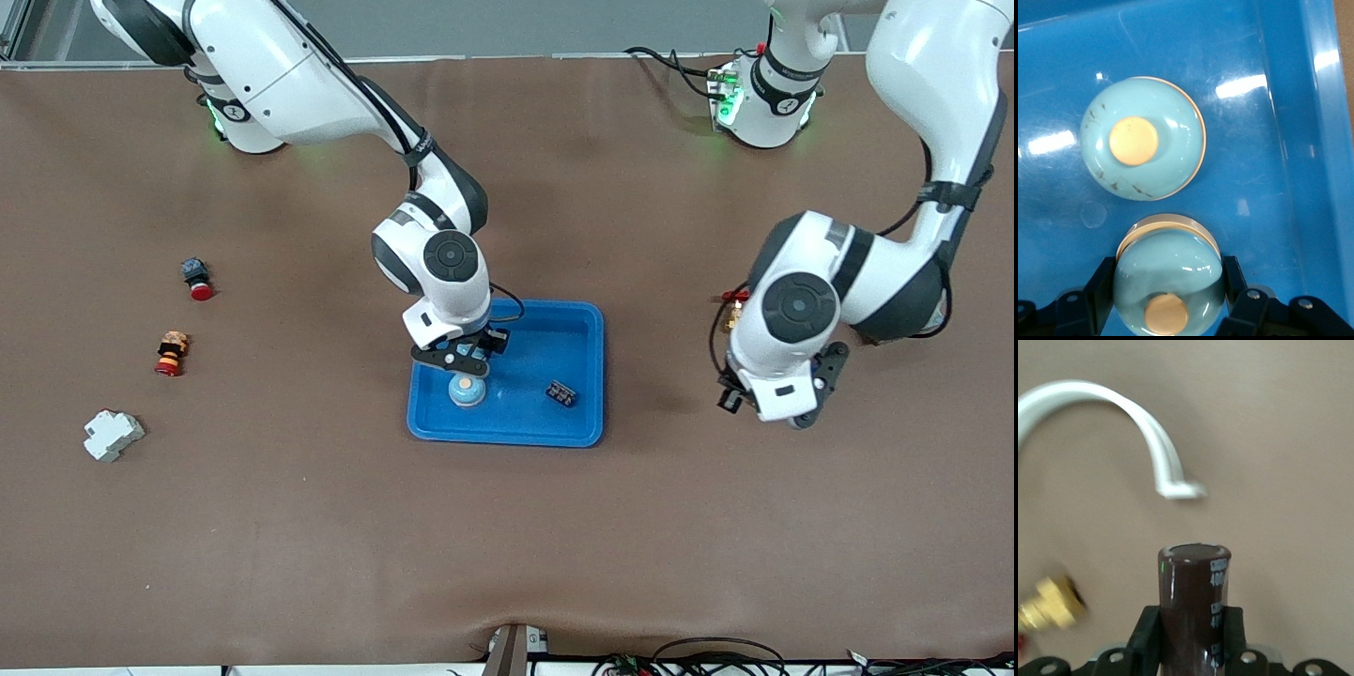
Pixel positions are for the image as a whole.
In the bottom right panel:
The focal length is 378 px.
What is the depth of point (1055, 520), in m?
0.316
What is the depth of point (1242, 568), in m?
0.289
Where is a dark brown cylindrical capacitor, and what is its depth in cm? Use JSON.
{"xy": [1192, 622], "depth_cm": 14.3}
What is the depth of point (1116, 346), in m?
0.299
